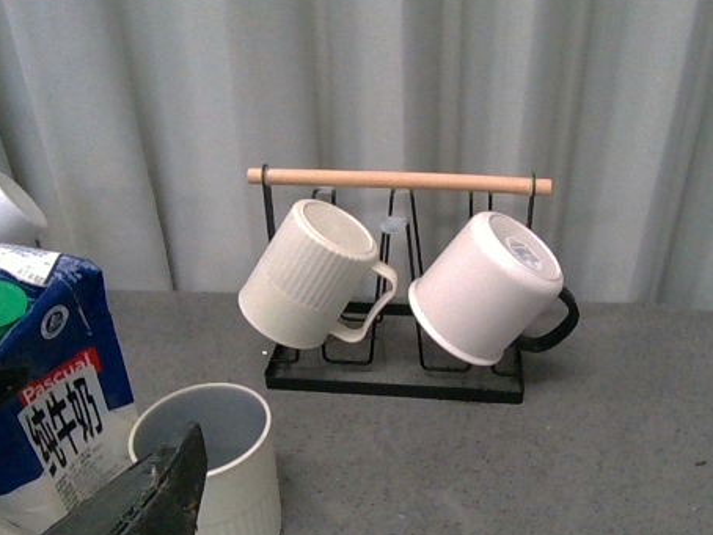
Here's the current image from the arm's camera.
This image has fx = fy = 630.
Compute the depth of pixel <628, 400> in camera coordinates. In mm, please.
522
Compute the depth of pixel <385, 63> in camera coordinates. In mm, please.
583
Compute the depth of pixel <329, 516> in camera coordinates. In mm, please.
428
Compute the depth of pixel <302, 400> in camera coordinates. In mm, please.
542
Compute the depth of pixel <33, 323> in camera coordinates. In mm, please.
288
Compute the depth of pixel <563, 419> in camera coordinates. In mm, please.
505
